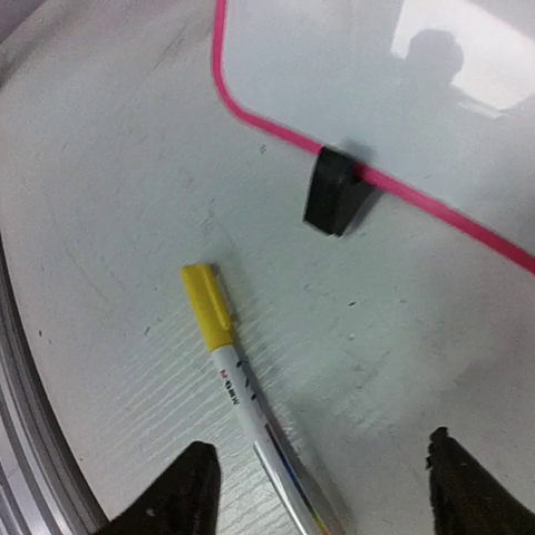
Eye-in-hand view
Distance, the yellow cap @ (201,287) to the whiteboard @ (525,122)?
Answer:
5.5 inches.
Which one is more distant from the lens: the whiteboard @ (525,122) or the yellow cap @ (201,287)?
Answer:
The yellow cap.
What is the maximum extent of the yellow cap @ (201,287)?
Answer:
1.5 inches.
